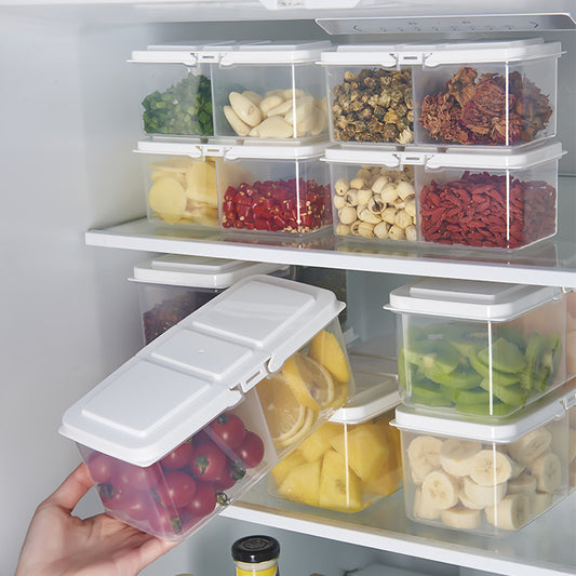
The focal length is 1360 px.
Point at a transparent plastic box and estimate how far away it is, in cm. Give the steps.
Position in the image: (212, 405)
Edges: (99, 494), (339, 304)
Apparent size = sqrt((339 - 99)**2 + (494 - 304)**2) = 306 px
Real size ~ 20.2 cm
Distance = focal length * real size / apparent size = 1360 * 20.2 / 306 = 89.8 cm
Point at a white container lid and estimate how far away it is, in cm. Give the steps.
Position in the image: (198, 369)
Edges: (83, 444), (323, 289)
Apparent size = sqrt((323 - 83)**2 + (444 - 289)**2) = 286 px
Real size ~ 18.9 cm
Distance = focal length * real size / apparent size = 1360 * 18.9 / 286 = 89.9 cm
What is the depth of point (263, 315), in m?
0.936
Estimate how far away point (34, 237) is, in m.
0.979
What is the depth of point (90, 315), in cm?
103.9
